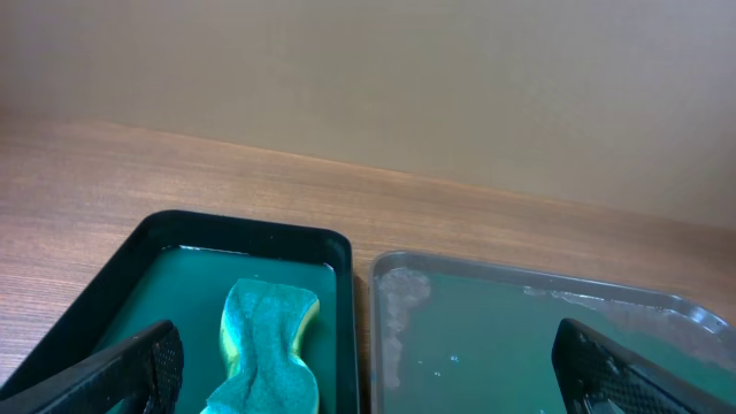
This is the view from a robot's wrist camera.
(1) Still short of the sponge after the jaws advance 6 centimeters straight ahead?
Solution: yes
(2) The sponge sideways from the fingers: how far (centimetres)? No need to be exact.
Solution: left: 6 centimeters
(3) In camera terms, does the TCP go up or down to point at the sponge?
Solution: down
